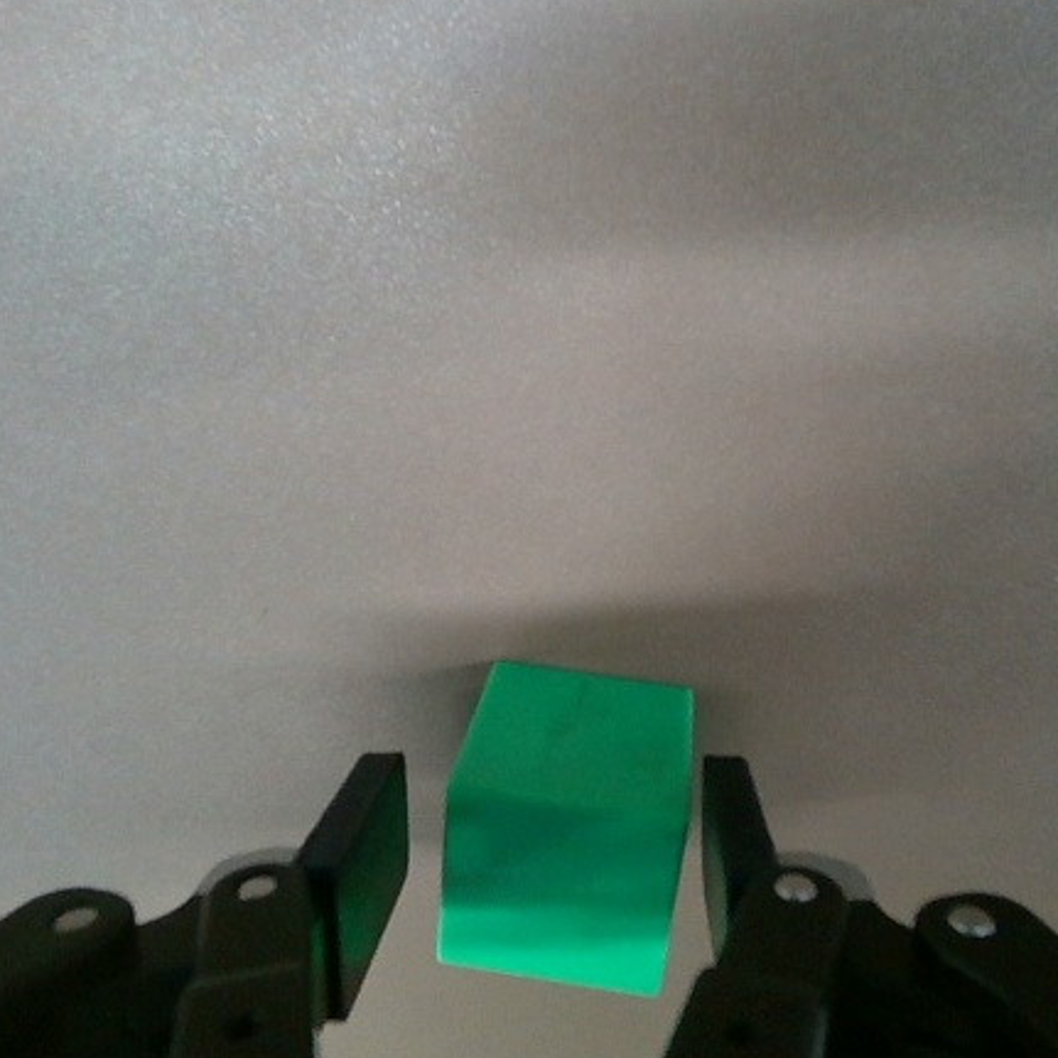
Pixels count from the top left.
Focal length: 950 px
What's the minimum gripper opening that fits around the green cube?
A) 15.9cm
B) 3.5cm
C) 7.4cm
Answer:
B) 3.5cm
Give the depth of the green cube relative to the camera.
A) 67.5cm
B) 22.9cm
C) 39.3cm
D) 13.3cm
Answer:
D) 13.3cm
